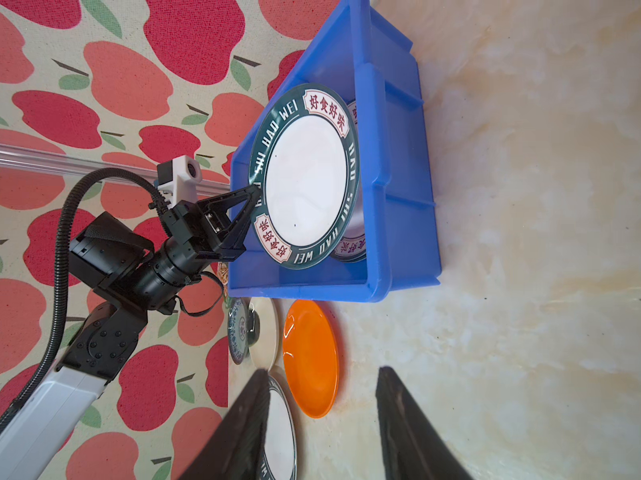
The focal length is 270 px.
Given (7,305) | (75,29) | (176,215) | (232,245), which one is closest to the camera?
(176,215)

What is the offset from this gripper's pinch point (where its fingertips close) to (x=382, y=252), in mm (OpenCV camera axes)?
(43, -39, 88)

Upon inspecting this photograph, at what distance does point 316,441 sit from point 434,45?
490mm

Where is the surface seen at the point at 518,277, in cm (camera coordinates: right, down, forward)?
(14.4, 2.5, 19.7)

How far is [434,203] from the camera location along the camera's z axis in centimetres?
24.2

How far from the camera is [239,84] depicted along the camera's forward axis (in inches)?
19.88

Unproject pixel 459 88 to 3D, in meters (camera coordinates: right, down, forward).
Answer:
(0.126, -0.130, 0.239)

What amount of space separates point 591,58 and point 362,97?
145 millimetres

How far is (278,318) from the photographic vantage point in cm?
52.0

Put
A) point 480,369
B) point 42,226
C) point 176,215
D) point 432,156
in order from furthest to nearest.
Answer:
point 42,226 → point 176,215 → point 432,156 → point 480,369

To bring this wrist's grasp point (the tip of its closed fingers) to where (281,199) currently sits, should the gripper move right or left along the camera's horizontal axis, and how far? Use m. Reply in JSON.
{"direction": "left", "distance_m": 0.045}

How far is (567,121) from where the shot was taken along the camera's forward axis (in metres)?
0.176

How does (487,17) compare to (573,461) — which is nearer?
(573,461)

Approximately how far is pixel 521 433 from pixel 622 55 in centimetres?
23.6

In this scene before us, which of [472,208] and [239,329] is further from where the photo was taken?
[239,329]

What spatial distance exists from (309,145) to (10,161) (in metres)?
0.799

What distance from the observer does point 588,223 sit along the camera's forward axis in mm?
166

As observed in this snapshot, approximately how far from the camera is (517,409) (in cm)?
19.5

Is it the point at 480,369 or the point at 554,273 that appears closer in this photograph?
the point at 554,273

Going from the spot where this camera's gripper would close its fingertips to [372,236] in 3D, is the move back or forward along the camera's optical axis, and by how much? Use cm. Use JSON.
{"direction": "forward", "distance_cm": 8.9}

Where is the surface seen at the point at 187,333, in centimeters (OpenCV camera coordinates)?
(-38.2, 25.0, 78.4)

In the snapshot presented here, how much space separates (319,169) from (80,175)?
78.5 cm

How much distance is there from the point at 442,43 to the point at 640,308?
248mm

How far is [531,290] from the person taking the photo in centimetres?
19.0

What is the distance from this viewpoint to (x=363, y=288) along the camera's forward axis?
0.190 m

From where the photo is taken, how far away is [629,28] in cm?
15.3

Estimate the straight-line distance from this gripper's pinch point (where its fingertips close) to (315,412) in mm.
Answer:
326
